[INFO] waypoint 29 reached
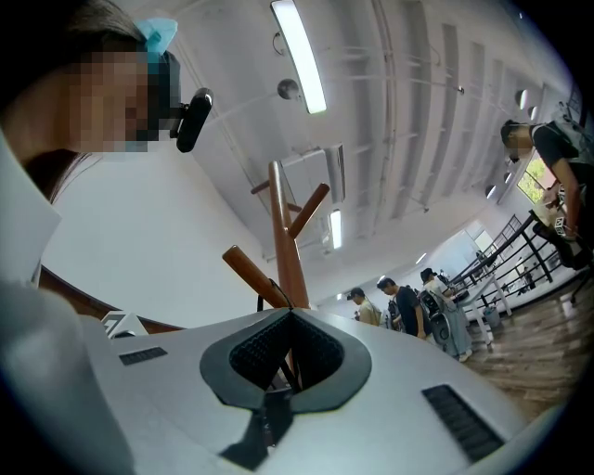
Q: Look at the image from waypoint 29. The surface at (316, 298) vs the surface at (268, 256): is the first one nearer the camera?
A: no
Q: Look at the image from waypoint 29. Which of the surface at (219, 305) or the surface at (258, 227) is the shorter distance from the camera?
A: surface at (219, 305)
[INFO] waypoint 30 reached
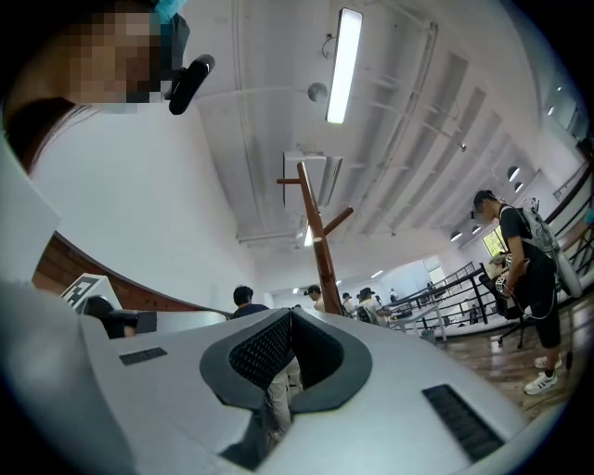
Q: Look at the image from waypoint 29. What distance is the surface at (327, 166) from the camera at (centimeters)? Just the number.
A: 153
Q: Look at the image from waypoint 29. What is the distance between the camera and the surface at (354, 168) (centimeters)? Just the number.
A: 227
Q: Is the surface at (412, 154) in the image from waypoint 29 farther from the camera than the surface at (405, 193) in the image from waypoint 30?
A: no
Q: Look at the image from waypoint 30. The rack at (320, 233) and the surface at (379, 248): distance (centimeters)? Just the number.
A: 498
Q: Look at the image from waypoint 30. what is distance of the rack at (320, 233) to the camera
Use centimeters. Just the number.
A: 33
